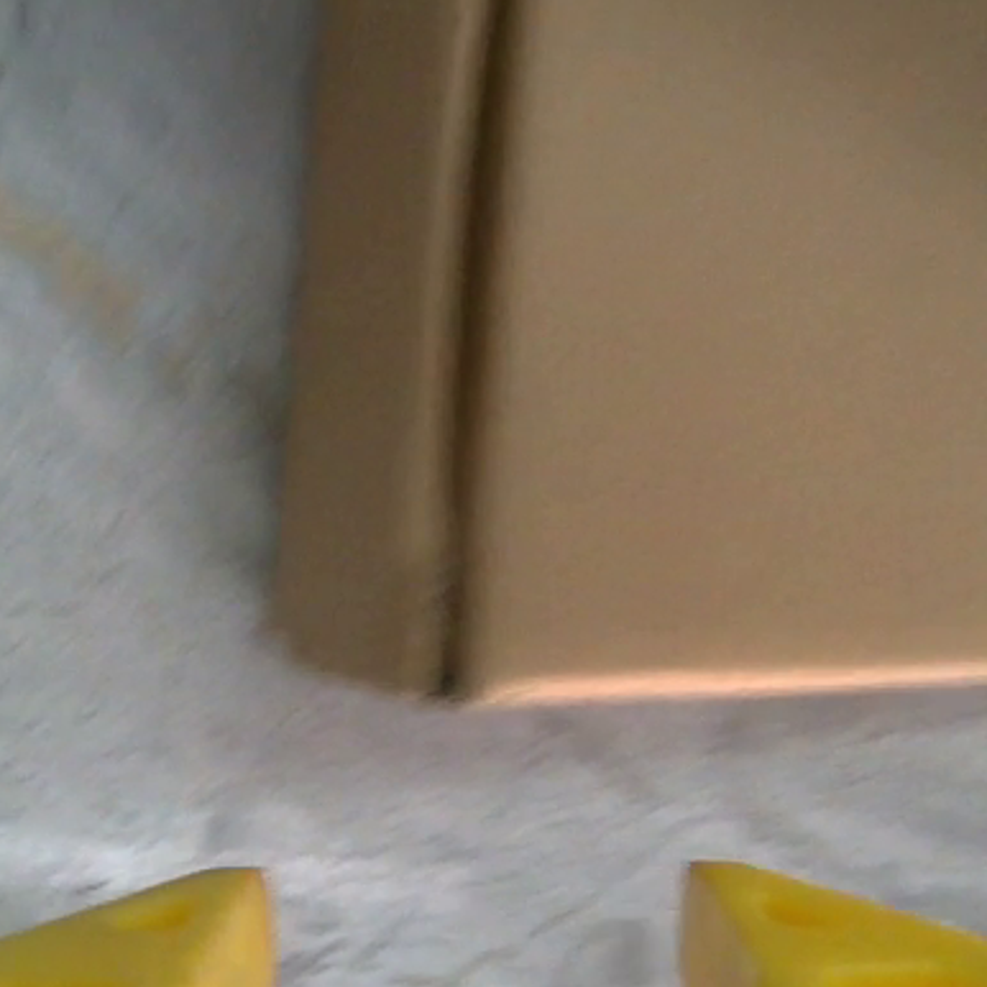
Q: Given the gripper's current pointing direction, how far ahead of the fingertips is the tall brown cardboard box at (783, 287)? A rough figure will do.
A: 9 cm
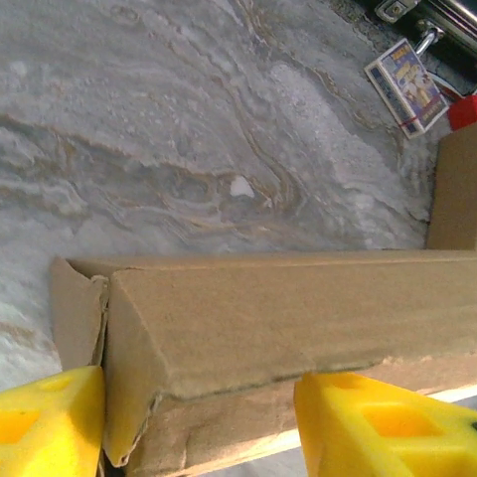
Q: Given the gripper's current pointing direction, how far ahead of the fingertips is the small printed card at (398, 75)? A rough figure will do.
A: 35 cm
